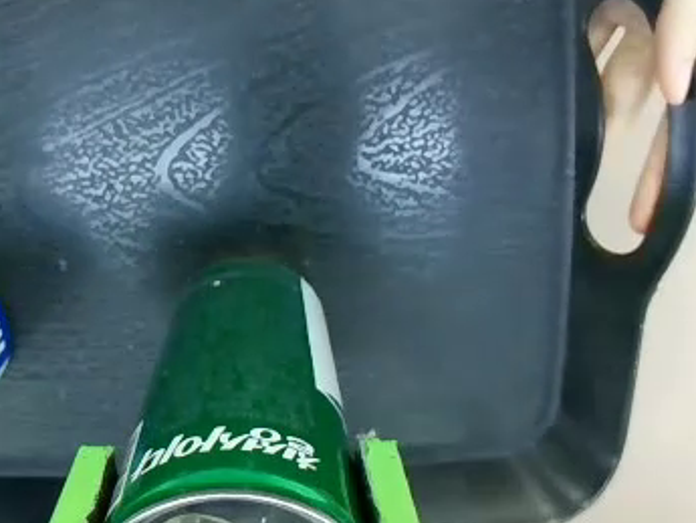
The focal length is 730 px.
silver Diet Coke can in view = N
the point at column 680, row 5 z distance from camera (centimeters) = 20.4
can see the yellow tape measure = N
